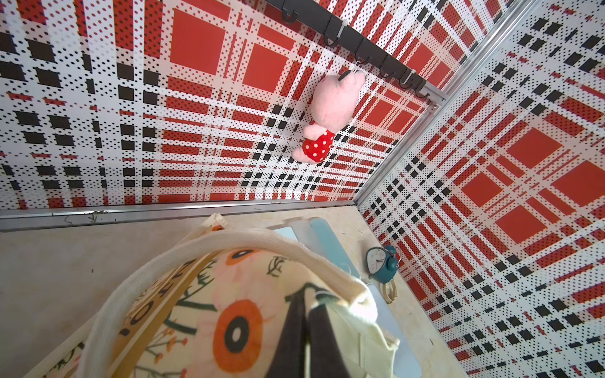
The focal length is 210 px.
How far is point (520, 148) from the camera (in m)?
0.549
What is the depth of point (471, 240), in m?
0.629
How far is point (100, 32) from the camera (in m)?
0.272
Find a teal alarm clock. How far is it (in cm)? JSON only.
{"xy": [381, 259], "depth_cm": 62.6}
